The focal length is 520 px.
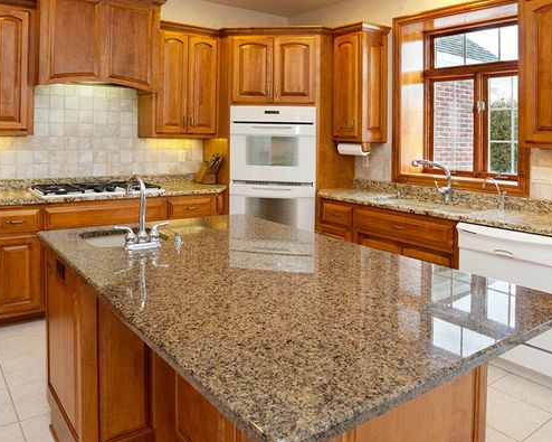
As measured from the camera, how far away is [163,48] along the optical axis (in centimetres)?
432

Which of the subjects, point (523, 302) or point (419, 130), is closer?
point (523, 302)

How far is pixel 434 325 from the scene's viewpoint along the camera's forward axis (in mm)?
1326

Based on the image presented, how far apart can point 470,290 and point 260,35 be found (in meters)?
3.45

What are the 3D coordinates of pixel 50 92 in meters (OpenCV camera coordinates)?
(-1.80, -1.03, 4.12)

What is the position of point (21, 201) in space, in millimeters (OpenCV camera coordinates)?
(-1750, -133, 3590)

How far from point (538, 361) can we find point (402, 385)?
7.68 feet

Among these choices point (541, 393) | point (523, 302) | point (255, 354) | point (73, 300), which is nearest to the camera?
point (255, 354)

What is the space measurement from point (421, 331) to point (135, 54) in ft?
11.5

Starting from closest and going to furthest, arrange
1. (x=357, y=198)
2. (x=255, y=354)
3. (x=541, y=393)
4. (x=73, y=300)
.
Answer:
(x=255, y=354)
(x=73, y=300)
(x=541, y=393)
(x=357, y=198)

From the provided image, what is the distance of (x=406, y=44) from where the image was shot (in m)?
4.30

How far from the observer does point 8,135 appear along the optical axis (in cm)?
383

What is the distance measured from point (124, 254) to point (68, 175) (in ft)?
8.48

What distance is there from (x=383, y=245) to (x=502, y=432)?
164cm

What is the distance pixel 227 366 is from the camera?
1076mm

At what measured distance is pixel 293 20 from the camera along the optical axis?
545 centimetres

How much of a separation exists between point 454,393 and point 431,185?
2.90m

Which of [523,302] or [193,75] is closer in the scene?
[523,302]

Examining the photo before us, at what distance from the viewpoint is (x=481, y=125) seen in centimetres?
401

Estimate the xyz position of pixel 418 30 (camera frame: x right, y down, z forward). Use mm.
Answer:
(1189, -1586, 4296)

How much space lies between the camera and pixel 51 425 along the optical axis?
8.01 ft

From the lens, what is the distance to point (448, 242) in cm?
344

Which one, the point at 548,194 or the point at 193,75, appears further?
the point at 193,75
